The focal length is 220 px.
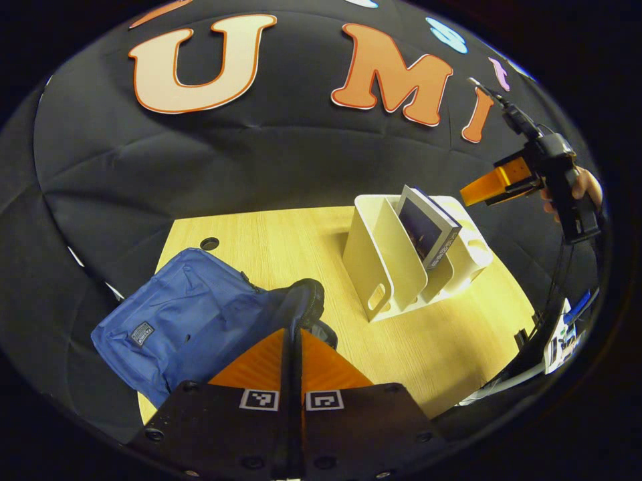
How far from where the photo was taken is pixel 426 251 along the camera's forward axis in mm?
403

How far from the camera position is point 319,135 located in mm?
486

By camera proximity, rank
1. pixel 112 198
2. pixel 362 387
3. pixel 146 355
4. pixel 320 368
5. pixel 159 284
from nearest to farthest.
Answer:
1. pixel 362 387
2. pixel 320 368
3. pixel 146 355
4. pixel 159 284
5. pixel 112 198

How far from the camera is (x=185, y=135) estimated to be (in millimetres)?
373

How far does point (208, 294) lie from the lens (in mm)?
324

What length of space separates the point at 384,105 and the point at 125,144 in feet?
2.179

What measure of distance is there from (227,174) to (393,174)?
0.521 m

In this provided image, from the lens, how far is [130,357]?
0.176 meters

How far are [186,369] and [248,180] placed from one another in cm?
53.8

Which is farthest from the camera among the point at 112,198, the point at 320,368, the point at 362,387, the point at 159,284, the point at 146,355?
the point at 112,198

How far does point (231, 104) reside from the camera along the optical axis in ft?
1.145

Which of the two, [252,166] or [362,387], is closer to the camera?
[362,387]

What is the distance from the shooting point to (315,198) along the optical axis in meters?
0.679

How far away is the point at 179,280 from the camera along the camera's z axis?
0.317 m

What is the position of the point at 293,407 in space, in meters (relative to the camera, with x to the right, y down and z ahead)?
(-0.007, 0.076, 0.060)

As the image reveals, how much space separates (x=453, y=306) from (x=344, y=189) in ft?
1.709

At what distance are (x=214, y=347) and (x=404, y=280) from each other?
405mm

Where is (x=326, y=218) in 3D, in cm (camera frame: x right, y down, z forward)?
(1.7, -8.1, 69.7)

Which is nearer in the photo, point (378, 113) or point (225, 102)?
point (225, 102)

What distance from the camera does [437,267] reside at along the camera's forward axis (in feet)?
1.449

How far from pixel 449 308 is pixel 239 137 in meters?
0.725

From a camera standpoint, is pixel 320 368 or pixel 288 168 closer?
pixel 320 368

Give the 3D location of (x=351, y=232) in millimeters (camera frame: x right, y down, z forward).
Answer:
(74, -23, 511)
